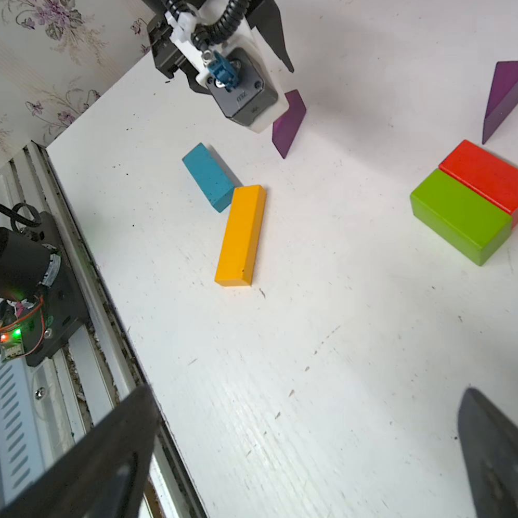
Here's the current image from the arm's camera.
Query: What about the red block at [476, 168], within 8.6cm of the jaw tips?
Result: no
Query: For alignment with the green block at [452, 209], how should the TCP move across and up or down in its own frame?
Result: right: 10.6cm, down: 2.1cm
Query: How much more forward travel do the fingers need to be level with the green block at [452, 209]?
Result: 15.6cm
